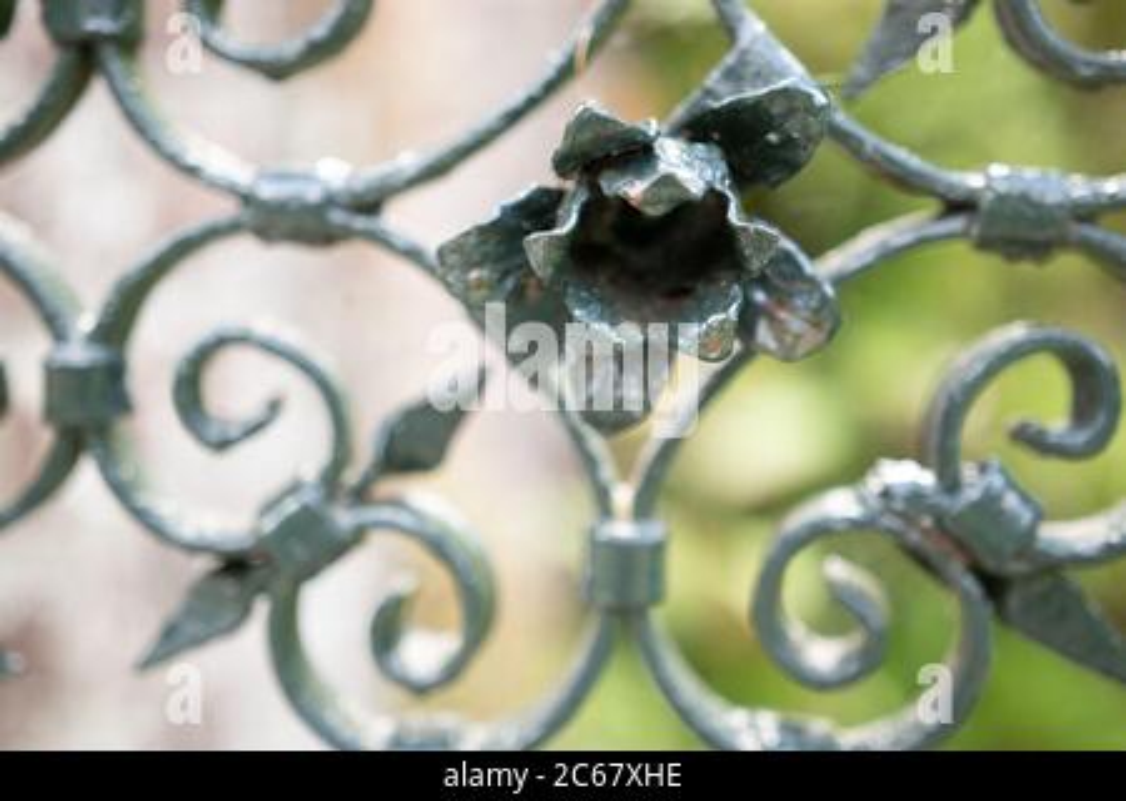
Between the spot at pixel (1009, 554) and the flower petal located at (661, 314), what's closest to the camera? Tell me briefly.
The flower petal located at (661, 314) is closer.

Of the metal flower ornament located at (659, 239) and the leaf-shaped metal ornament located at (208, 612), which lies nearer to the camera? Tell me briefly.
Pretty sure it's the metal flower ornament.

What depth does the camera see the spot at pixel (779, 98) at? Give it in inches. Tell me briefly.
Approximately 16.4 inches.

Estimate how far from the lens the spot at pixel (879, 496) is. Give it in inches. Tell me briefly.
Depth: 19.3 inches.

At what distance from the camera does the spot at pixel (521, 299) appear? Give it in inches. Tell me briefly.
It's roughly 17.2 inches from the lens.

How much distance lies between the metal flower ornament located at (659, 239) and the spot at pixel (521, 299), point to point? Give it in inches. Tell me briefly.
Around 1.1 inches, point to point.

